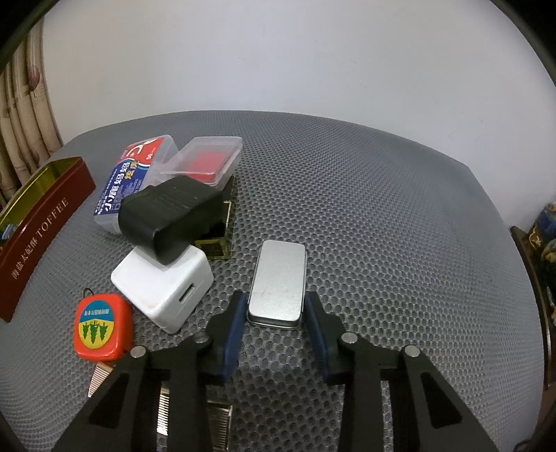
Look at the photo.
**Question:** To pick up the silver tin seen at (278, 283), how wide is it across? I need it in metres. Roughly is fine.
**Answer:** 0.03 metres

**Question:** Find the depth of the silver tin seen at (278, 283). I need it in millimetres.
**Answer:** 129 millimetres

